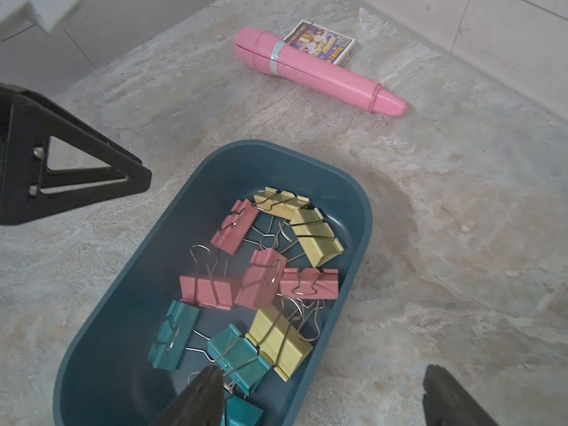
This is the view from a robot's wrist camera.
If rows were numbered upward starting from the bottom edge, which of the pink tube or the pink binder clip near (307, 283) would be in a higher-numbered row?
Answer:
the pink tube
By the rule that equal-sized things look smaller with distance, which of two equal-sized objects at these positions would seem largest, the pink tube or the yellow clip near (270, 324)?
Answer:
the yellow clip
